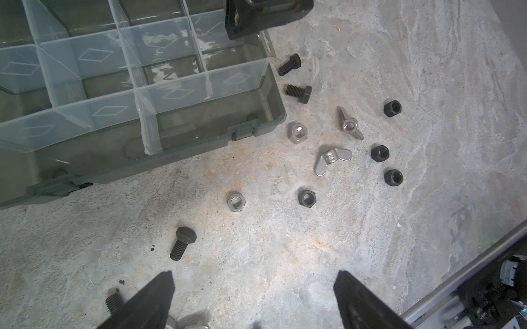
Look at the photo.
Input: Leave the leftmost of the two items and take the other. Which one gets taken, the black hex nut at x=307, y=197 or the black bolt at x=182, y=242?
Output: The black hex nut
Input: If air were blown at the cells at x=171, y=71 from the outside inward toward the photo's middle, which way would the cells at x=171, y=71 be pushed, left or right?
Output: Right
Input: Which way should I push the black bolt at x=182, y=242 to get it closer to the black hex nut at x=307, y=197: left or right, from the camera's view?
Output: Right
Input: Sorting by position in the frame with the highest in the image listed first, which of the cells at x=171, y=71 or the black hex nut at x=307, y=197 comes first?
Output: The cells
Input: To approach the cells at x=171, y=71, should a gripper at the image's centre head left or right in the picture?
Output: Left
